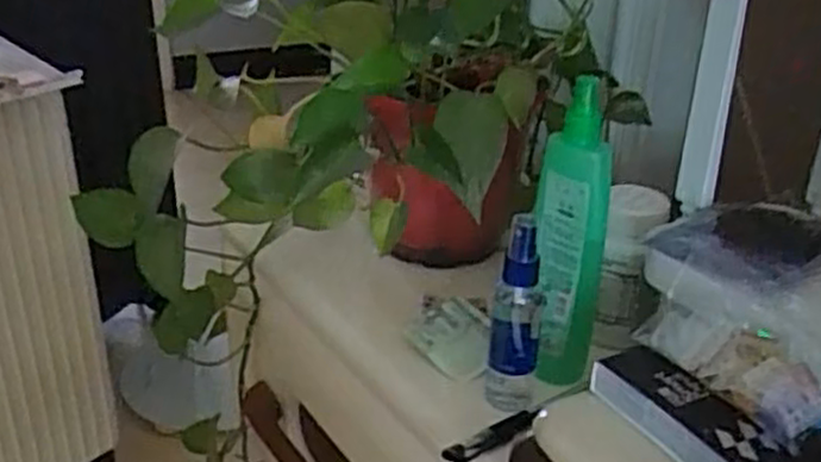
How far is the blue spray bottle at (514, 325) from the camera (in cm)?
55.5
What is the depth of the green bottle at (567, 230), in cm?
57.5
